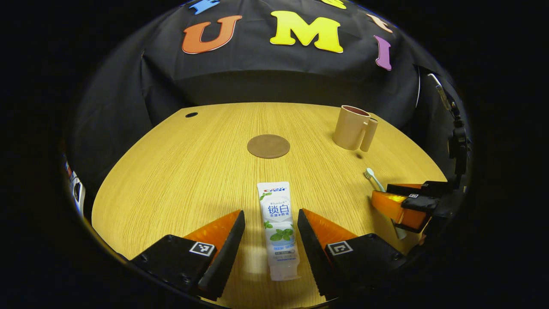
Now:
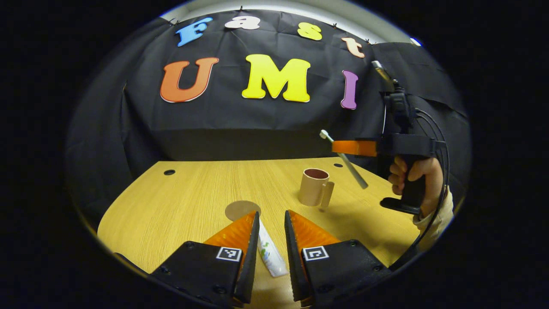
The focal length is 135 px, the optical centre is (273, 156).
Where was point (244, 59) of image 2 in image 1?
[269, 15]
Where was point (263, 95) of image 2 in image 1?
[293, 42]
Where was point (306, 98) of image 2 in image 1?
[339, 49]
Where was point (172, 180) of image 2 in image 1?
[193, 121]
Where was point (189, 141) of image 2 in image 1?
[214, 85]
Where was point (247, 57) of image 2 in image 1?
[272, 13]
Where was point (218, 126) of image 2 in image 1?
[245, 69]
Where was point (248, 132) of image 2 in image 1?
[278, 75]
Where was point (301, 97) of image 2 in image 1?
[334, 47]
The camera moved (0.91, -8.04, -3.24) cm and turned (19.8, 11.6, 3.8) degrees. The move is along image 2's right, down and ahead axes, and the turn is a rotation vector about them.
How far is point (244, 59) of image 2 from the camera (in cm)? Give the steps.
In image 1: (269, 15)
Lens distortion: too large to triangulate
Depth ≈ 49.6 cm
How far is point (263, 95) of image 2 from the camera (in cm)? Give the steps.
In image 1: (293, 42)
Lens distortion: too large to triangulate
Depth ≈ 58.8 cm
